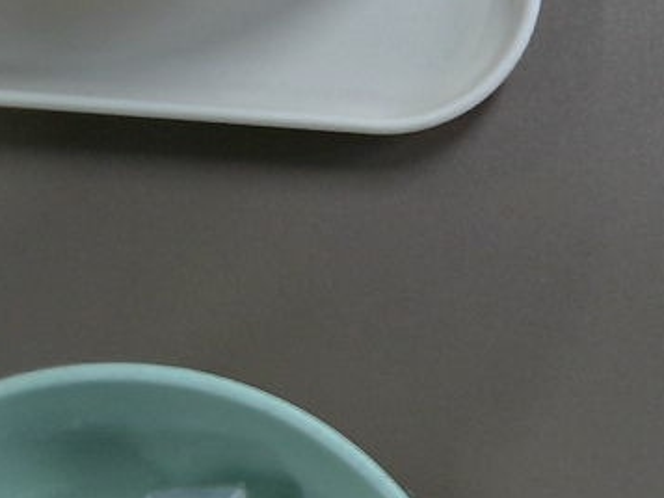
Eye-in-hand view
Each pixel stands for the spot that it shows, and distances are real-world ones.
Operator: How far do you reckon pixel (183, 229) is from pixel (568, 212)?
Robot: 89 millimetres
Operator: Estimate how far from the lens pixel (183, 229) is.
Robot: 202 millimetres
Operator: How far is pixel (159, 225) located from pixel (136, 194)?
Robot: 9 millimetres
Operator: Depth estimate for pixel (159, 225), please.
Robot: 202 millimetres
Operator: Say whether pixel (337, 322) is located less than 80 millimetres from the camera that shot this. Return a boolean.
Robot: false
